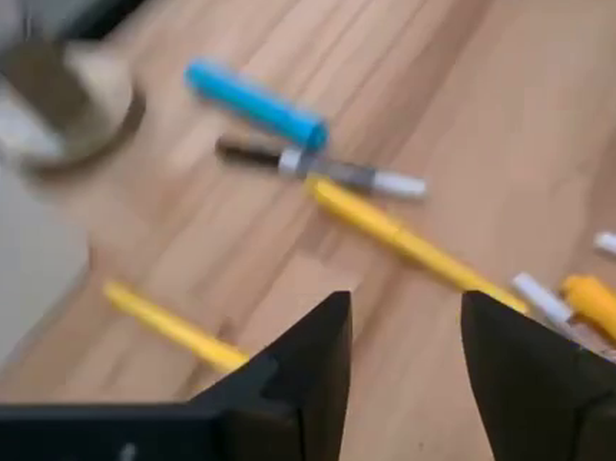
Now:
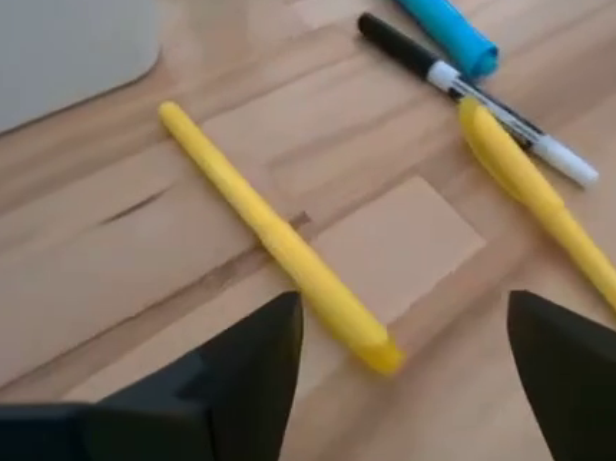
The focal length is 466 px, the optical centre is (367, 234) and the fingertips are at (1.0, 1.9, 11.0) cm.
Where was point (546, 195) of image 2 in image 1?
[384, 229]
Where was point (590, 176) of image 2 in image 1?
[421, 191]
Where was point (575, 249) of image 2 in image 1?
[421, 259]
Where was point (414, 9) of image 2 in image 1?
[257, 112]
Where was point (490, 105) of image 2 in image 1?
[331, 169]
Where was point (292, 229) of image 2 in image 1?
[218, 340]
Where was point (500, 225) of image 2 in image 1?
[368, 258]
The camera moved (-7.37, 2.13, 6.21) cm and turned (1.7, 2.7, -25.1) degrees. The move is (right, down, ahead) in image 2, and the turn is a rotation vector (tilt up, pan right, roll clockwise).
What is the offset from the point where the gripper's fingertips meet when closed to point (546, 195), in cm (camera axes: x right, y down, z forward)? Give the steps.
In image 1: (384, 229)
Lens distortion: small
Corrected for the turn = (384, 229) rotated by (-1.7, -2.7, 25.1) degrees = (360, 245)
Disparity in x = 360 - 546 = -186 px
Pixels from centre = 360 - 367 = -7 px
Depth = (focal length × move right - pixels from centre × move ahead) / disparity = (466 × (-7.37) - (-7) × 6.21) / (-186) = (-3434.42 - (-43.47)) / (-186) = -3390.95 / (-186) = 18.2 cm
Right of the camera = (x - centre x) × depth / focal length = (546 - 367) × 18.2 / 466 = 7.0 cm
Down from the camera = (y - centre y) × depth / focal length = (195 - 234) × 18.2 / 466 = -1.5 cm
From the fingertips = (right, down, depth) - fingertips = (7.0, -1.5, 18.2) - (1.0, 1.9, 11.0) = (6.0, -3.4, 7.2) cm
Would closing now pinch that exact spot? no
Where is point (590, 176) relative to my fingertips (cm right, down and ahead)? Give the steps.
In image 1: (421, 191)
Lens distortion: small
Corrected for the turn = (421, 191) rotated by (-1.7, -2.7, 25.1) degrees = (410, 227)
Disparity in x = 410 - 590 = -180 px
Pixels from centre = 410 - 367 = 43 px
Depth = (focal length × move right - pixels from centre × move ahead) / disparity = (466 × (-7.37) - 43 × 6.21) / (-180) = (-3434.42 - 267.03) / (-180) = -3701.45 / (-180) = 20.6 cm
Right of the camera = (x - centre x) × depth / focal length = (590 - 367) × 20.6 / 466 = 9.9 cm
Down from the camera = (y - centre y) × depth / focal length = (176 - 234) × 20.6 / 466 = -2.6 cm
From the fingertips = (right, down, depth) - fingertips = (9.9, -2.6, 20.6) - (1.0, 1.9, 11.0) = (8.9, -4.5, 9.6) cm
Would closing now pinch that exact spot? no
